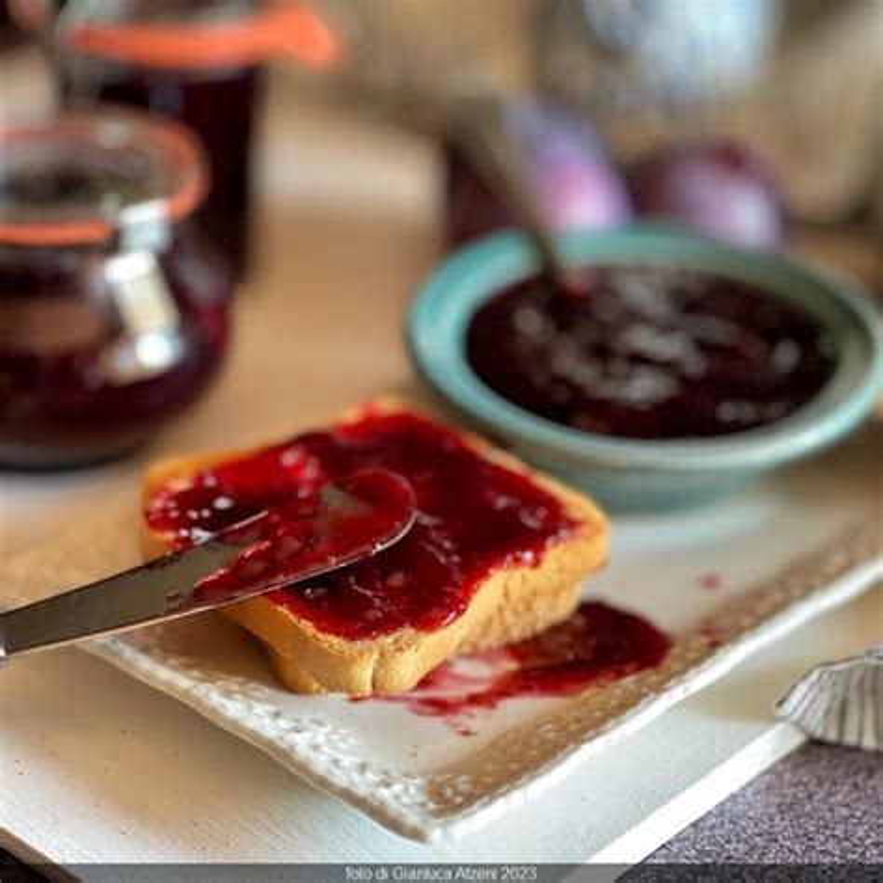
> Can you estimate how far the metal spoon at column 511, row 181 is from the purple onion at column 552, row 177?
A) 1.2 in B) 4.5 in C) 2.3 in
A
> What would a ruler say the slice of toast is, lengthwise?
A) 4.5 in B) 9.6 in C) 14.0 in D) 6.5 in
A
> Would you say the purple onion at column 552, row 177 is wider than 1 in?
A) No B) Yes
B
